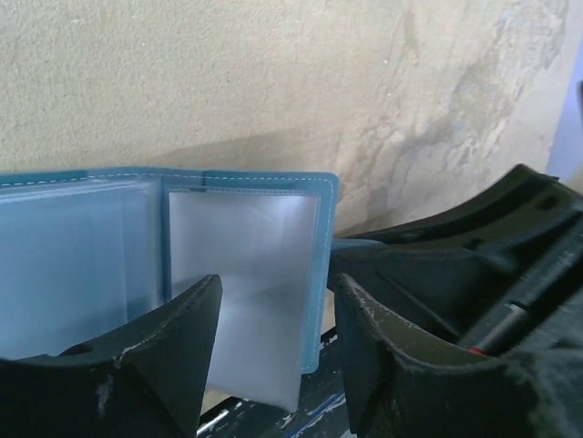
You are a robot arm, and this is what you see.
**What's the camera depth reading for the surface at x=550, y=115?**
~454 millimetres

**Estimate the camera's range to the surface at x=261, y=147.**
~170 millimetres

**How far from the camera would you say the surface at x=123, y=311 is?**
~134 millimetres

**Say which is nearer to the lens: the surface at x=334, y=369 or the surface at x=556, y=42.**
the surface at x=334, y=369

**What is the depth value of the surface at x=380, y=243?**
~190 millimetres

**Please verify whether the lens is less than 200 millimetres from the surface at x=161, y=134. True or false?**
true

